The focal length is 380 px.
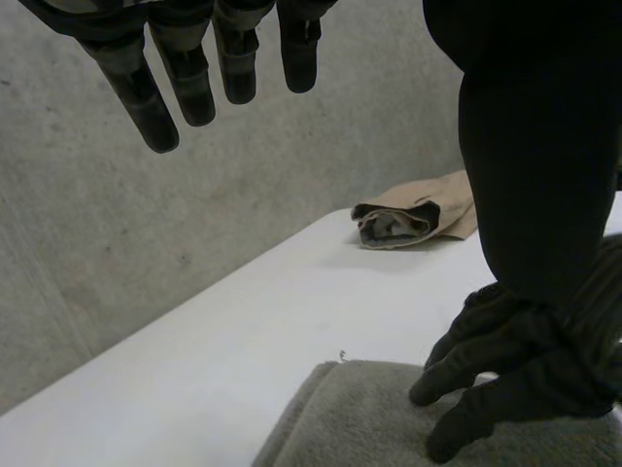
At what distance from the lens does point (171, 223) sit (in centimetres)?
70.7

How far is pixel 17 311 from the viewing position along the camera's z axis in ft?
1.796

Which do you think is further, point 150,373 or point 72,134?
point 72,134

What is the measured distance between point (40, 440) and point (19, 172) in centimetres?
36.2

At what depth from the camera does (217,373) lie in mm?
461

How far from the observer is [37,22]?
559 millimetres

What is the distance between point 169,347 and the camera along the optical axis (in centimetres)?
56.3

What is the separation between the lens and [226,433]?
0.361 m

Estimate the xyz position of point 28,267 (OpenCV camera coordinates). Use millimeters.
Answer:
(-416, 45, 556)

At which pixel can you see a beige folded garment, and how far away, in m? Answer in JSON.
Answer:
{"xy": [418, 215], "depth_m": 0.591}

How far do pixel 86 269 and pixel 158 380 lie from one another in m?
0.247

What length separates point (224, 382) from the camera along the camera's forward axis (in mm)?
438

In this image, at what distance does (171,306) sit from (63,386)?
0.672ft

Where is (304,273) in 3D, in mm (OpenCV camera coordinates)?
(-13, 65, 668)

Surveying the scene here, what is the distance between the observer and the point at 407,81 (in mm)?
1268

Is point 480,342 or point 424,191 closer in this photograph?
point 480,342

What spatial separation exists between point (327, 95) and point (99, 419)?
85.4 centimetres
